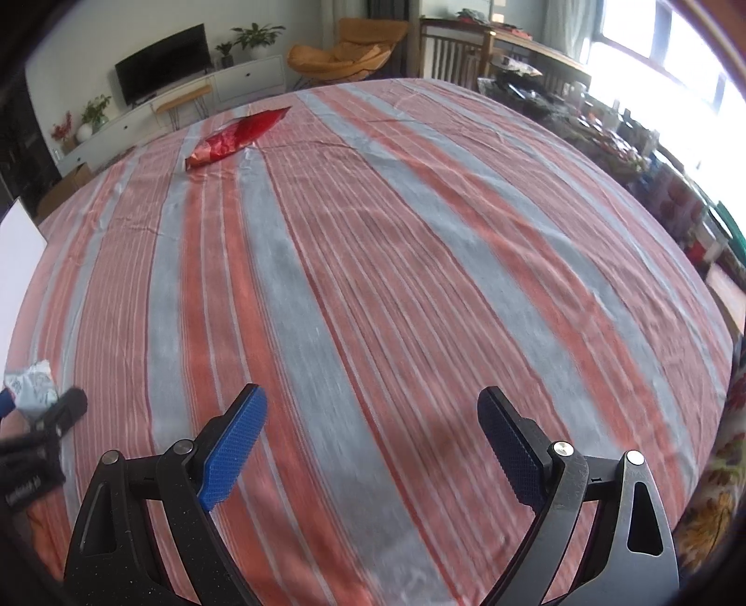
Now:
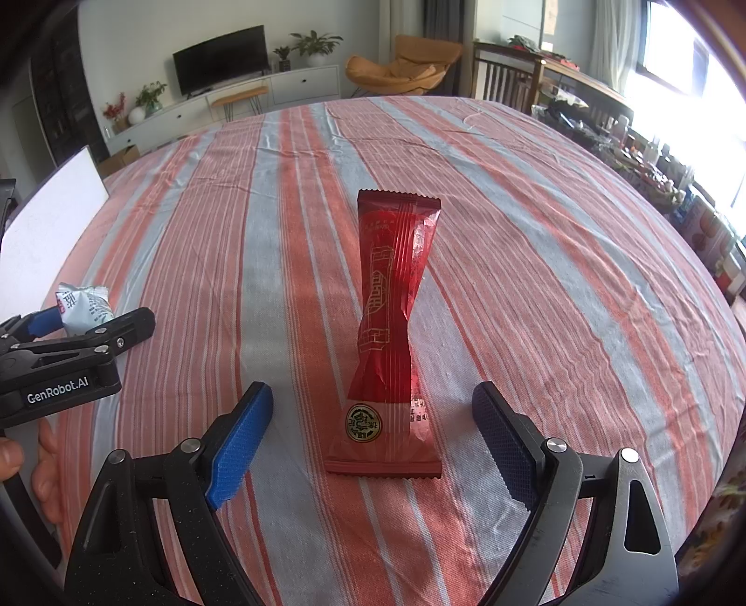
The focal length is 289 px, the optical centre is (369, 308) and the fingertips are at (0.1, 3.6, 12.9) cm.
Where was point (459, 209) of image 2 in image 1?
[370, 226]
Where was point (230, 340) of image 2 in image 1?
[143, 416]
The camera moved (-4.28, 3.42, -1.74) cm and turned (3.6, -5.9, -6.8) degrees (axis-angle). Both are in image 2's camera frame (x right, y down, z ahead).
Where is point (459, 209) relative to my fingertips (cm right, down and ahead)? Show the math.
Same point in image 1: (370, 226)
Lens distortion: too large to triangulate
Depth by eye ≈ 20.0 cm
Right of the camera ≈ 6.8 cm
Down from the camera ≈ -7.5 cm
Offset = (right, down, depth) - fingertips = (6.8, -7.5, 20.0) - (0.1, 3.6, 12.9) = (6.7, -11.1, 7.1) cm
Between the fingers? no
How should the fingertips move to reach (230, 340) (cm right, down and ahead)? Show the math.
Same point in image 1: (143, 416)
Lens distortion: too large to triangulate
Depth by eye ≈ 13.6 cm
Right of the camera ≈ -7.2 cm
Down from the camera ≈ 1.7 cm
Offset = (right, down, depth) - fingertips = (-7.2, 1.7, 13.6) - (0.1, 3.6, 12.9) = (-7.3, -1.9, 0.7) cm
Between the fingers? no
